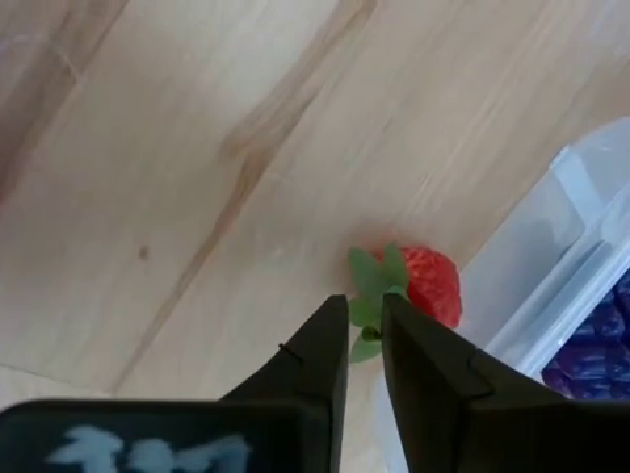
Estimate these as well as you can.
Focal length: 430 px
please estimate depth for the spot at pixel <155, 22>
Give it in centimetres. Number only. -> 9.4
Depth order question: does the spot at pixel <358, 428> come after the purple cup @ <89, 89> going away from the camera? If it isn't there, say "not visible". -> not visible
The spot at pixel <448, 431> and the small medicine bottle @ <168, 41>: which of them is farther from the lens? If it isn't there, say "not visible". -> not visible
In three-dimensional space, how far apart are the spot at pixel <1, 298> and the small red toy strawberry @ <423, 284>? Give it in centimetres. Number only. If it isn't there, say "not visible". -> 11.0
